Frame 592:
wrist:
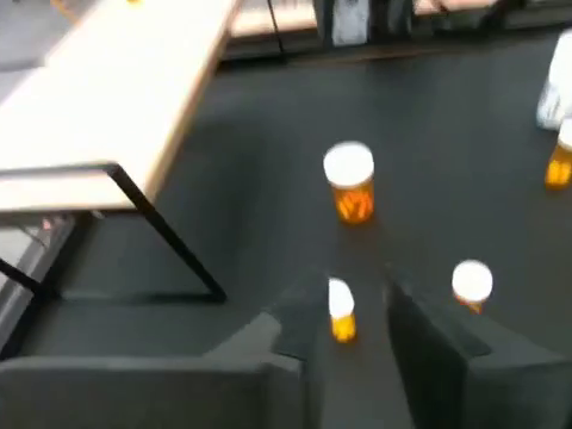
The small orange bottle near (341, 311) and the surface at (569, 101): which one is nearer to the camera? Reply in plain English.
Of the two, the small orange bottle near (341, 311) and the surface at (569, 101), the one nearest the camera is the small orange bottle near (341, 311).

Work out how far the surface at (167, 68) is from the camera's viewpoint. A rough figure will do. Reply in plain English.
Measured from the camera, the surface at (167, 68) is 370mm away.

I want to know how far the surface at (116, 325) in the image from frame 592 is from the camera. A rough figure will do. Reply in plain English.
The picture puts the surface at (116, 325) in the image from frame 592 at a depth of 389mm.

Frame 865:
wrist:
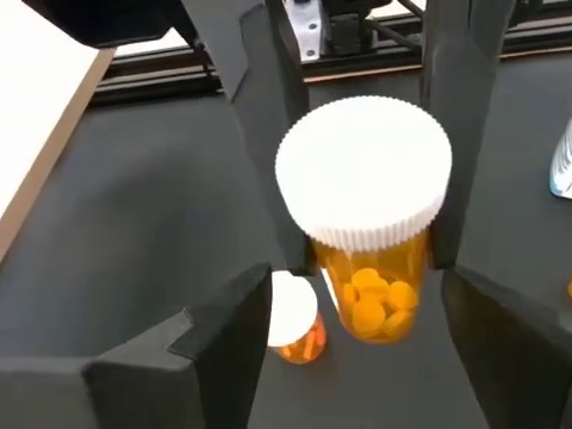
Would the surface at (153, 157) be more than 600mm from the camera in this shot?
no

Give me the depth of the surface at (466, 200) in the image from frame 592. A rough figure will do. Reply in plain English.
The distance from the camera to the surface at (466, 200) in the image from frame 592 is 376mm.

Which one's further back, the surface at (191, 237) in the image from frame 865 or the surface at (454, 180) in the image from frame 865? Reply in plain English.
As for the surface at (191, 237) in the image from frame 865 and the surface at (454, 180) in the image from frame 865, the farther away is the surface at (191, 237) in the image from frame 865.

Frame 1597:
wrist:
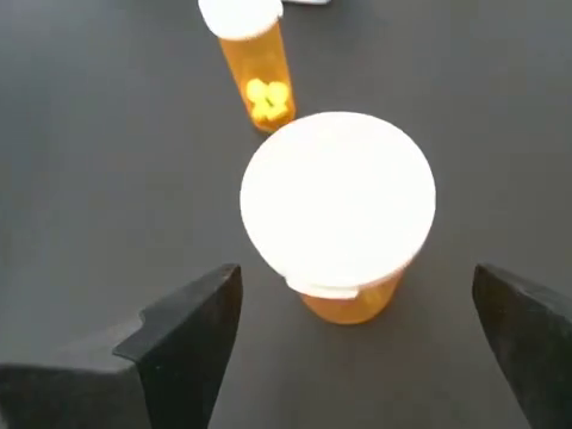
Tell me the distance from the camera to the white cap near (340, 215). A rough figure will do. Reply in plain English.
The white cap near (340, 215) appears at a camera distance of 92mm.

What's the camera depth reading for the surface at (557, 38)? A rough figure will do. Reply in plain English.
From the look of it, the surface at (557, 38) is 185mm from the camera.

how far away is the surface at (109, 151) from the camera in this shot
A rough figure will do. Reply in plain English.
Seen from the camera, the surface at (109, 151) lies at a depth of 201mm.

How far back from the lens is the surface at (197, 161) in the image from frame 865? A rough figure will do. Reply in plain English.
Relative to the camera, the surface at (197, 161) in the image from frame 865 sits at a depth of 415mm.

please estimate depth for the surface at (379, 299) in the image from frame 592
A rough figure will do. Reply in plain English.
The estimated depth of the surface at (379, 299) in the image from frame 592 from the camera is 337mm.

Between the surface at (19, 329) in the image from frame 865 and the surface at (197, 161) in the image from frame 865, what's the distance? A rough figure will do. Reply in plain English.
The distance separating the surface at (19, 329) in the image from frame 865 and the surface at (197, 161) in the image from frame 865 is roughly 217mm.

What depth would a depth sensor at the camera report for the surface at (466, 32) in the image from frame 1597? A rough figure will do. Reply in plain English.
Relative to the camera, the surface at (466, 32) in the image from frame 1597 sits at a depth of 196mm.

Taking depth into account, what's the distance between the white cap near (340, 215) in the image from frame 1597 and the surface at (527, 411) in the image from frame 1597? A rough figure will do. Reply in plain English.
The vector from the white cap near (340, 215) in the image from frame 1597 to the surface at (527, 411) in the image from frame 1597 has a length of 60mm.

